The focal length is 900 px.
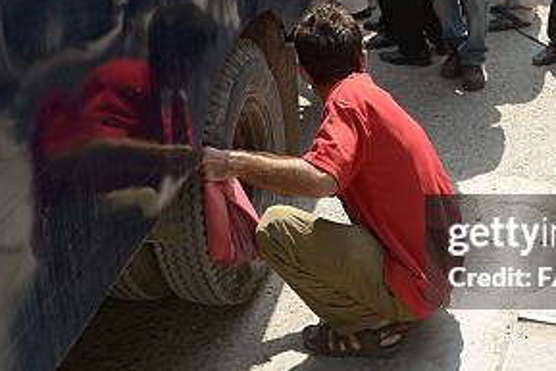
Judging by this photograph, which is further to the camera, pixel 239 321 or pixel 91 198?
pixel 239 321

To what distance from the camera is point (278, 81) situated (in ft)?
10.7

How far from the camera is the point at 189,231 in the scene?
2.51 meters

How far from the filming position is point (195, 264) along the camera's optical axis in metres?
2.59

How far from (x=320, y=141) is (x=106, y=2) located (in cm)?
84

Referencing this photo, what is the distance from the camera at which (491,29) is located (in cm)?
568

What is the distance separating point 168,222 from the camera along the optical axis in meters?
2.49

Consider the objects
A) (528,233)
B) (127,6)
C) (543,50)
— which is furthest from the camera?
(543,50)

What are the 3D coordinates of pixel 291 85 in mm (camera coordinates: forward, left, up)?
(3407, -51, 381)

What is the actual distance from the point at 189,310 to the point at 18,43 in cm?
172

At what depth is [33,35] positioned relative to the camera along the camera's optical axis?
1480 millimetres

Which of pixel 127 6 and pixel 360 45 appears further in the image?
pixel 360 45

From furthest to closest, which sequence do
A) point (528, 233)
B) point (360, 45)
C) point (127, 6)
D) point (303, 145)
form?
1. point (303, 145)
2. point (528, 233)
3. point (360, 45)
4. point (127, 6)

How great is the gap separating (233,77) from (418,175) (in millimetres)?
612

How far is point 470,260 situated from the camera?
3.17 m

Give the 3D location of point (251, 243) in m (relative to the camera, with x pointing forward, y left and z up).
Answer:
(2.71, 0.08, -0.17)

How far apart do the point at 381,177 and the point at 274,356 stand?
66 cm

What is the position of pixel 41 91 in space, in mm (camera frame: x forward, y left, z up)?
(1513, 394, 158)

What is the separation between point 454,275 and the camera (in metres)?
2.87

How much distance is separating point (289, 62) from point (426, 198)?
1.01 meters

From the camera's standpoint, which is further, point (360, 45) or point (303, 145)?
point (303, 145)

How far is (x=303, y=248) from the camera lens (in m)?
2.56

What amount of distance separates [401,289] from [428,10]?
2912 millimetres
